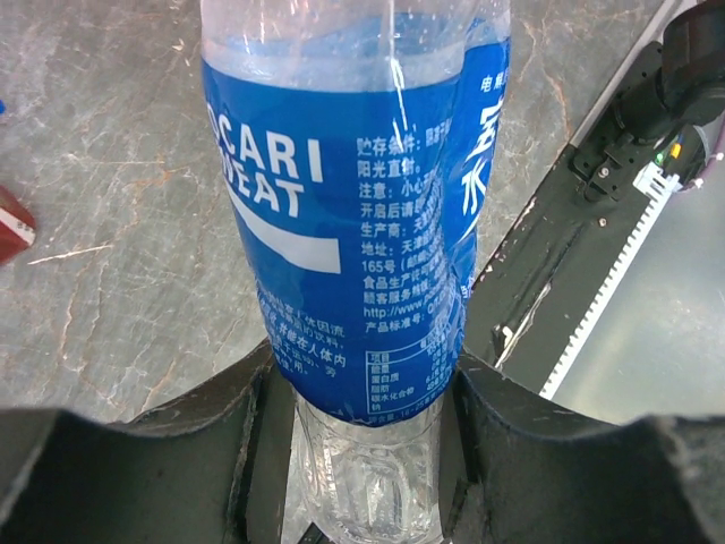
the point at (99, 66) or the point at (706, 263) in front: The point at (99, 66)
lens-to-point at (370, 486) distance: 125 mm
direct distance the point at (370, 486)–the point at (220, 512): 72 mm
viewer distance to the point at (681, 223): 492 mm
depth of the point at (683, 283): 482 mm
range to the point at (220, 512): 62 mm
